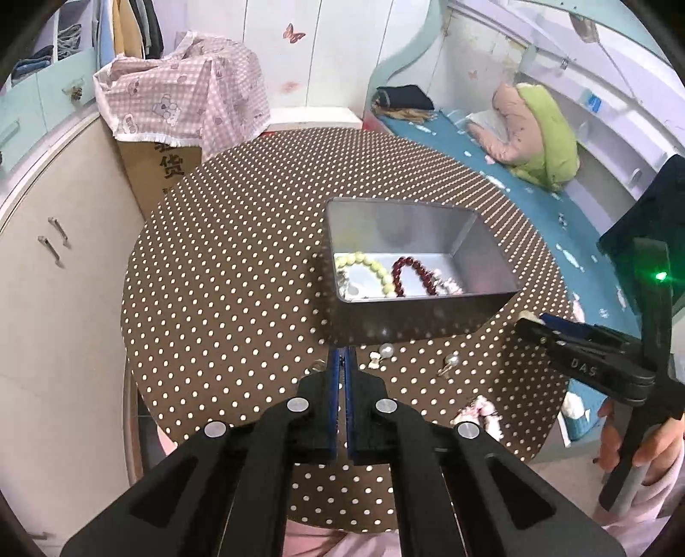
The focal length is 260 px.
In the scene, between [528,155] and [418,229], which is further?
[528,155]

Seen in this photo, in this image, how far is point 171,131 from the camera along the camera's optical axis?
62.2cm

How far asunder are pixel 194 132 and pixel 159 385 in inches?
33.09

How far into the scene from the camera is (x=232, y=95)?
73.6cm

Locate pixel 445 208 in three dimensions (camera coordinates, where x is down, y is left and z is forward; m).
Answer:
(-0.070, -0.090, 0.217)

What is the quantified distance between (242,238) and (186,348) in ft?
0.41

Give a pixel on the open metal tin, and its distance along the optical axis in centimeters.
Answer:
[420, 319], 18.0 centimeters

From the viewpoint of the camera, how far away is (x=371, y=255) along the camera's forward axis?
257 mm

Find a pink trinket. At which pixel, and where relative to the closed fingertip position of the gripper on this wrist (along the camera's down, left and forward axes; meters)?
(479, 408), offset (0.063, -0.110, 0.048)

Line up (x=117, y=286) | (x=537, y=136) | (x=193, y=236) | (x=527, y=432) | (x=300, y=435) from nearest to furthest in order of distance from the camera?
(x=300, y=435) < (x=527, y=432) < (x=193, y=236) < (x=117, y=286) < (x=537, y=136)

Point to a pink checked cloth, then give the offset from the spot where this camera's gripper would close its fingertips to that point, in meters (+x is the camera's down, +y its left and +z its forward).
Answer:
(180, 102), offset (-0.627, 0.526, 0.438)

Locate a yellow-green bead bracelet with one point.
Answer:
[367,267]

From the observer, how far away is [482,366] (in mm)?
207

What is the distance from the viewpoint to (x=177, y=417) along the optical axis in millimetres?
150

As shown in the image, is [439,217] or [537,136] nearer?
[439,217]

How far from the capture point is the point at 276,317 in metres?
0.21

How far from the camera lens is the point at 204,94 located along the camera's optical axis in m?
0.58

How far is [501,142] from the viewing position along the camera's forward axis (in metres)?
1.15

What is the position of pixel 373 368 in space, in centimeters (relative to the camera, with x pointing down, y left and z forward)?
(6.2, -2.2, 19.7)

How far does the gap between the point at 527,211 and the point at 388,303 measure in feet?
3.86

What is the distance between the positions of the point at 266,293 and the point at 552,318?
0.28m
